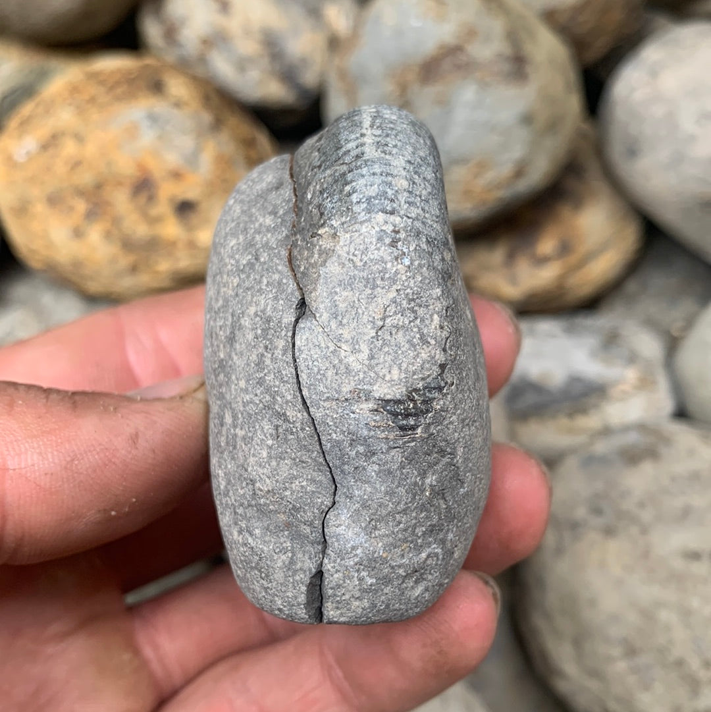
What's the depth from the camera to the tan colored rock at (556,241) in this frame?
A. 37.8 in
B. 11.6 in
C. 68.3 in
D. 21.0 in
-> B. 11.6 in
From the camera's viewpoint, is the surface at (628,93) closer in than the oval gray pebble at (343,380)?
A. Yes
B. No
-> B. No
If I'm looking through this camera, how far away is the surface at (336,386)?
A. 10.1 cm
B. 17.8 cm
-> B. 17.8 cm
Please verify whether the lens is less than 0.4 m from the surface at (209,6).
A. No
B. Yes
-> B. Yes
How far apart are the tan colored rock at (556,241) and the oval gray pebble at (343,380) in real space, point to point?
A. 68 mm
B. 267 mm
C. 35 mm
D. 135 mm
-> D. 135 mm
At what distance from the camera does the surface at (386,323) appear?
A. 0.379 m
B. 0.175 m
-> B. 0.175 m
